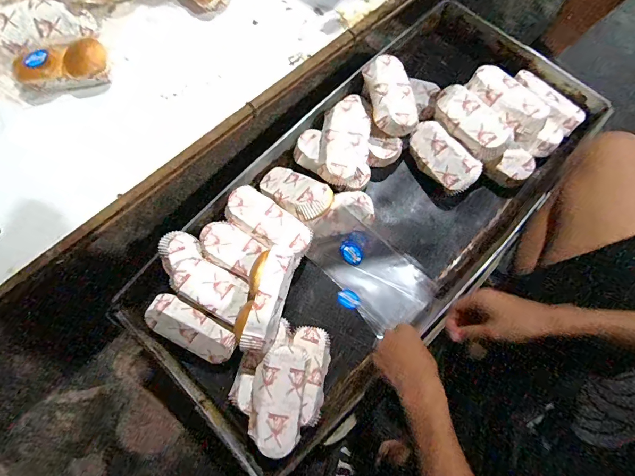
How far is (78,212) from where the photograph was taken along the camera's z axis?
53.1cm

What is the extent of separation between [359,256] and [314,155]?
0.625 ft

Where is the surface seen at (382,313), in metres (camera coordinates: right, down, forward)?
(0.107, 0.125, 0.599)

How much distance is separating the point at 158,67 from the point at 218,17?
0.139 meters

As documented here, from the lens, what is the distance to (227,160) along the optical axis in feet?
2.838

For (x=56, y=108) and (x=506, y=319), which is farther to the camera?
(x=56, y=108)

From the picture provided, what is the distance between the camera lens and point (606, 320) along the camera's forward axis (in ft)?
1.262

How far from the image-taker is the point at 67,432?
71.6 cm

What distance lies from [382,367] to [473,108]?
0.441 metres

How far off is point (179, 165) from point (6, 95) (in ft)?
1.048

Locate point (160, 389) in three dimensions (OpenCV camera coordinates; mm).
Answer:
(-317, 306, 729)

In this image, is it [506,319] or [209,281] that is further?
[209,281]

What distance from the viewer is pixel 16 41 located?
1.862 feet

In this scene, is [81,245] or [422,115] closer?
[81,245]

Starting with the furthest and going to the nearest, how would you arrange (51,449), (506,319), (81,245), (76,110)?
1. (51,449)
2. (76,110)
3. (81,245)
4. (506,319)

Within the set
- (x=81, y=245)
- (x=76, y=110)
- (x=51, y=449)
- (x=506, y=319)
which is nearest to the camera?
(x=506, y=319)

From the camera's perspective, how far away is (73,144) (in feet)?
1.873

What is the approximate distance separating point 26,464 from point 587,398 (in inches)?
37.35

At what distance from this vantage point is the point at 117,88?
582 millimetres

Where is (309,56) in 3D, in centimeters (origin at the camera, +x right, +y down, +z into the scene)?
(-1.4, -30.3, 60.2)

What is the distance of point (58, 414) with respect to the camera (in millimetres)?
722

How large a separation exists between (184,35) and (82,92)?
190 mm

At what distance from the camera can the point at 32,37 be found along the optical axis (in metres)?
0.569
